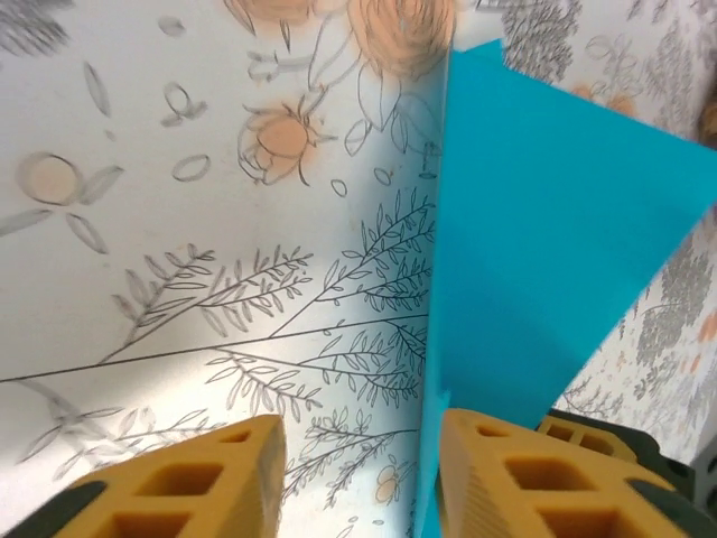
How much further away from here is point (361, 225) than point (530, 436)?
2.1 inches.
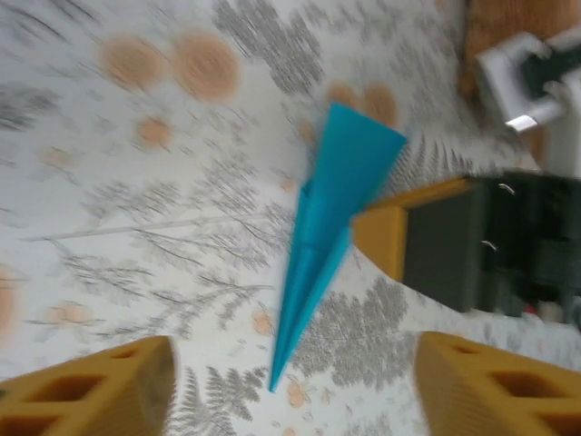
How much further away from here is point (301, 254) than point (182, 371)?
1.6 inches.
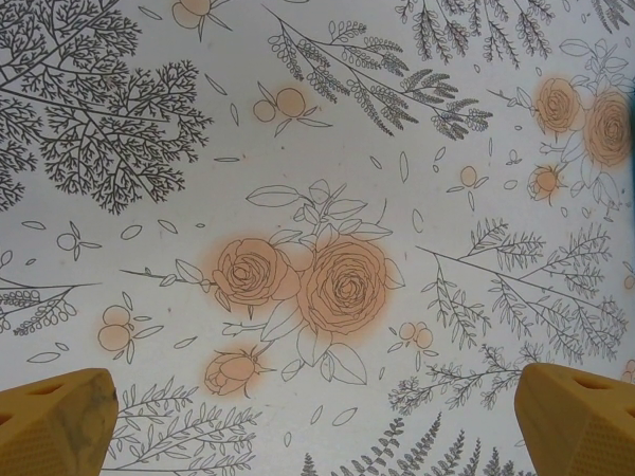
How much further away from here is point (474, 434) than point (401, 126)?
1.3 inches.
